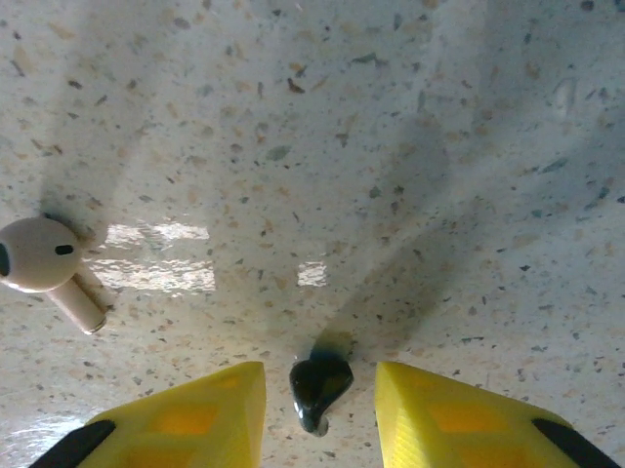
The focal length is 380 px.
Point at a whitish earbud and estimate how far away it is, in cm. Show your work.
Pixel: (44, 258)
Edges: (42, 293), (76, 236)
Apparent size = √((76 − 42)² + (293 − 236)²) = 66 px
Physical size ≈ 1.4 cm
Depth = focal length × physical size / apparent size = 380 × 1.4 / 66 = 8.1 cm
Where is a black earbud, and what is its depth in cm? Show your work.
Pixel: (319, 383)
Edges: (298, 417), (336, 349)
Apparent size = √((336 − 298)² + (417 − 349)²) = 78 px
Physical size ≈ 2.0 cm
Depth = focal length × physical size / apparent size = 380 × 2.0 / 78 = 9.7 cm
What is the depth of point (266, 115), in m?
0.07
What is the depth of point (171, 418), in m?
0.07
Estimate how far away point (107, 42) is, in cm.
6.5
